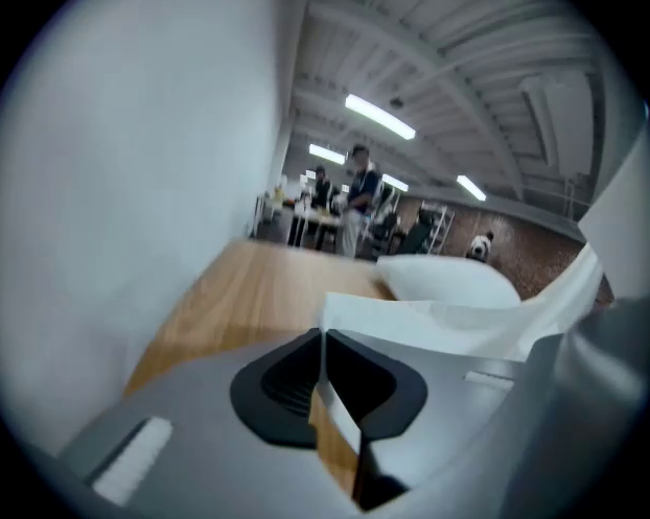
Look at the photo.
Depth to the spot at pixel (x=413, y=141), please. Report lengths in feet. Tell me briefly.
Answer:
Approximately 9.1 feet.
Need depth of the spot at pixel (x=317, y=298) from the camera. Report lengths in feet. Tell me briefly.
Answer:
Roughly 1.2 feet from the viewpoint.
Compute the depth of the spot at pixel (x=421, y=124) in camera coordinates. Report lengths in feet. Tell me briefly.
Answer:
I'd say 7.5 feet.
